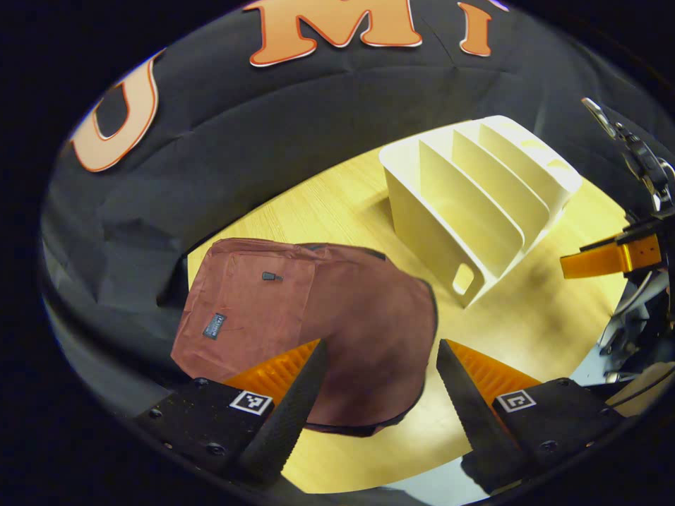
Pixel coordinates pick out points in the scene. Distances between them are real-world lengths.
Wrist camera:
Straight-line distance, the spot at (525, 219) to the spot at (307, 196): 0.506 meters.
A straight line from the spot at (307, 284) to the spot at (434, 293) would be 0.209 meters long.
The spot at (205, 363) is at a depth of 0.280 meters.
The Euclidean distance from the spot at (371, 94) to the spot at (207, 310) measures 0.613 meters.
